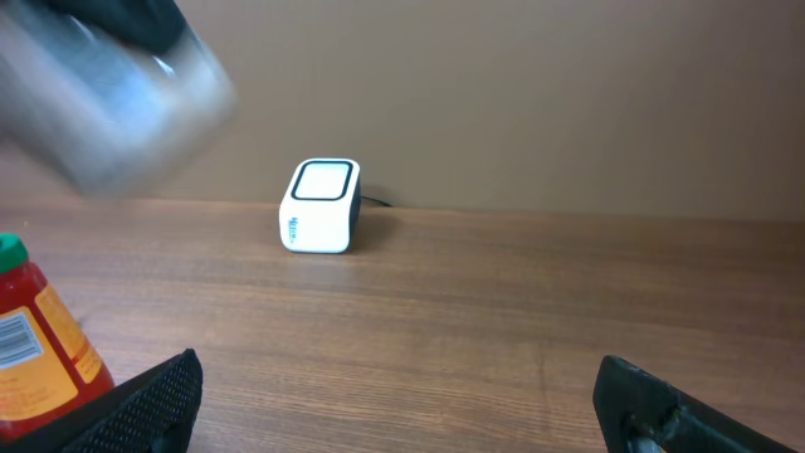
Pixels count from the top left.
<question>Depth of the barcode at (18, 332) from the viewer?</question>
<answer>233 mm</answer>
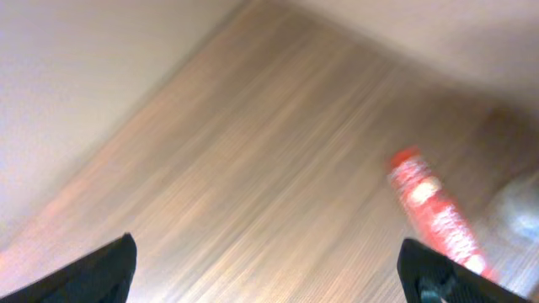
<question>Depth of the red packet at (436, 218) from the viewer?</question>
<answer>282 mm</answer>
